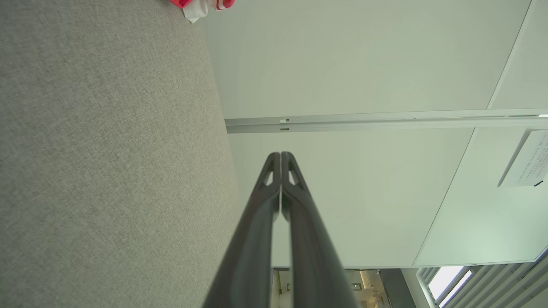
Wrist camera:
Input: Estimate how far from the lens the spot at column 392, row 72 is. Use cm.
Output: 64.5
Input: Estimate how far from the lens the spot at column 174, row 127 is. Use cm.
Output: 24.2
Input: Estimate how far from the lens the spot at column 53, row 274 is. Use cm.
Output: 11.8
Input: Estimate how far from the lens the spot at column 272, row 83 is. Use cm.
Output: 67.5
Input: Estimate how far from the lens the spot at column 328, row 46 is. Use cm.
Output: 61.3
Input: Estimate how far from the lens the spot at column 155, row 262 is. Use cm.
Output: 21.6
